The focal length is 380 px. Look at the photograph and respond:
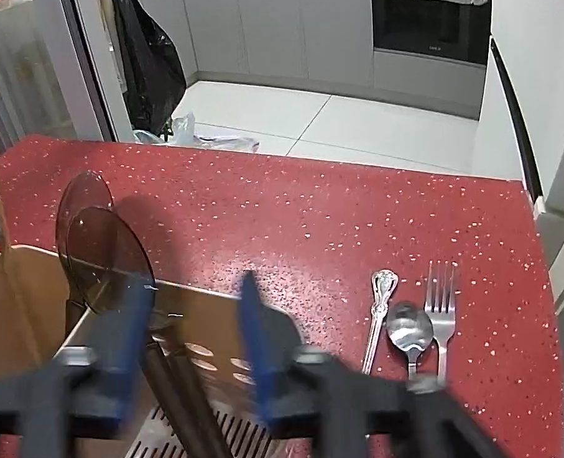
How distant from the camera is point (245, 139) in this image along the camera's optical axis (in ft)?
3.664

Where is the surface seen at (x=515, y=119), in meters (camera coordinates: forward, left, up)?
(0.616, -0.461, 0.186)

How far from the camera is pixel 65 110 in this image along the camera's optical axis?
68.6cm

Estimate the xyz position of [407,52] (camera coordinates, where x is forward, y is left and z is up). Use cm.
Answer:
(156.5, -61.6, 77.3)

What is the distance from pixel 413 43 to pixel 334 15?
0.392 meters

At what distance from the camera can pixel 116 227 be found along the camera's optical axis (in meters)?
0.136

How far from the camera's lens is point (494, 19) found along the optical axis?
35.00 inches

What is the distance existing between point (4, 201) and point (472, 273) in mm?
554

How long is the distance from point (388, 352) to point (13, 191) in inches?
19.44

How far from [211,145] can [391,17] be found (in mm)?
1098

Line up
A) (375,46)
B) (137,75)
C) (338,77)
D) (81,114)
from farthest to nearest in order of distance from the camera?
(338,77) → (375,46) → (137,75) → (81,114)

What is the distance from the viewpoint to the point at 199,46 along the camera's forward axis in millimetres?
1984

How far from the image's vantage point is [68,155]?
0.495 m

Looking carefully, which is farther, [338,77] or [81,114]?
[338,77]

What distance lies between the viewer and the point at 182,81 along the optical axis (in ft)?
3.014

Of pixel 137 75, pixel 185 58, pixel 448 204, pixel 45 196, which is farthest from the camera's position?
pixel 185 58

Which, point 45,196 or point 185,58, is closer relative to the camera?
point 45,196

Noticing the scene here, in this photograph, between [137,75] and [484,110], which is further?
[484,110]

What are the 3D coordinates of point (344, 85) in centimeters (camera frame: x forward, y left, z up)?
(181.1, -33.8, 69.9)

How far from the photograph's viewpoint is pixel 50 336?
0.575 feet

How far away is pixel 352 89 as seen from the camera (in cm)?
180.9

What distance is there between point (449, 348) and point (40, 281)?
269 mm

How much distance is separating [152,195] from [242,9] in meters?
1.712
